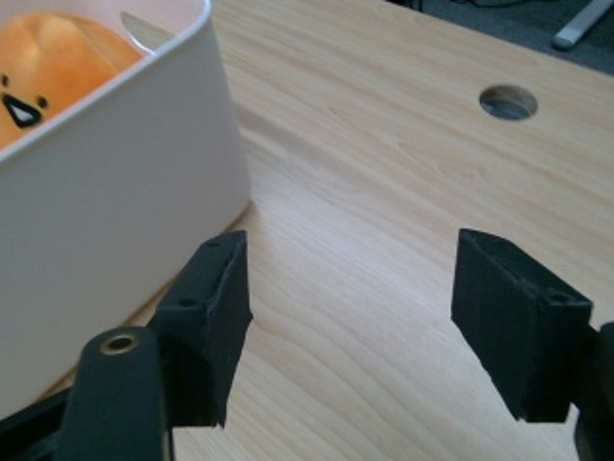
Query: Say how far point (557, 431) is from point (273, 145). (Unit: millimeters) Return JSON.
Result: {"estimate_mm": 279}
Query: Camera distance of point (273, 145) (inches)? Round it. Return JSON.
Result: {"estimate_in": 14}
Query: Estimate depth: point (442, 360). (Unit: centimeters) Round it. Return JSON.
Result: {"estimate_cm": 25}
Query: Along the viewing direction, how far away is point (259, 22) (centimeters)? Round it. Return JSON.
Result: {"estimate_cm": 47}
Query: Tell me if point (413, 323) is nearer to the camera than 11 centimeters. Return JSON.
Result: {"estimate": false}
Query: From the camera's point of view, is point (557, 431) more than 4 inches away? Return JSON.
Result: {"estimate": true}
